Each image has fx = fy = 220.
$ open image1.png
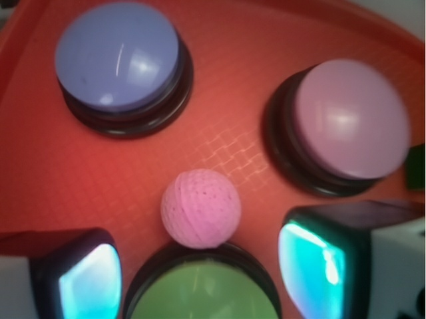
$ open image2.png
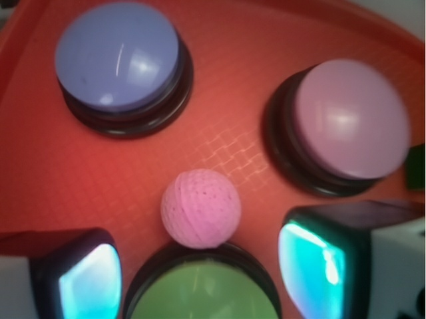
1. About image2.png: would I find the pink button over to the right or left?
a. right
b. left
a
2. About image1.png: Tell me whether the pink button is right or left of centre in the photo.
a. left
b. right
b
